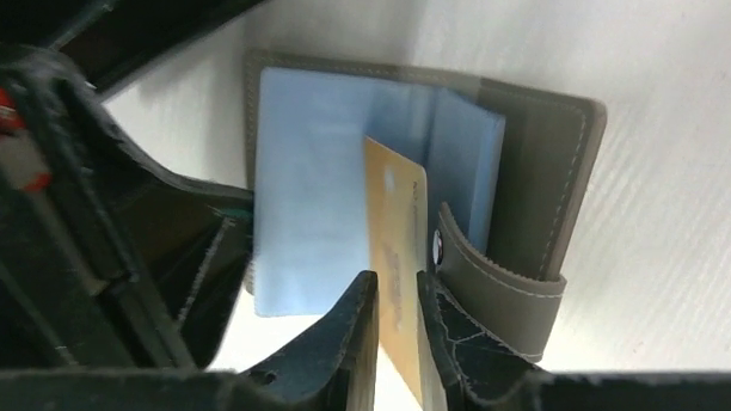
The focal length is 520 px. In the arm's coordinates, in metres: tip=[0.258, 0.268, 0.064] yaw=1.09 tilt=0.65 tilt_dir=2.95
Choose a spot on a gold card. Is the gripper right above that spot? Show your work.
Gold card: pixel (394, 177)
Spot straight below the gripper: (408, 259)
Gap right in the image ≈ -0.006 m
Gap up in the image ≈ 0.025 m
Image right, in the arm's axes = (cos(yaw), sin(yaw)) = (cos(1.09), sin(1.09)) = (0.462, 0.887)
Image up, in the arm's axes = (-sin(yaw), cos(yaw)) = (-0.887, 0.462)
Move = gap right × image right + gap up × image up = -0.006 × (0.462, 0.887) + 0.025 × (-0.887, 0.462) = (-0.025, 0.006) m
Target = tip + move = (0.258, 0.268) + (-0.025, 0.006) = (0.233, 0.274) m
Distance to move = √((-0.025)² + 0.006²) = 0.026 m
Lined up (within 0.02 m)? 0.026 ≥ 0.02, so no
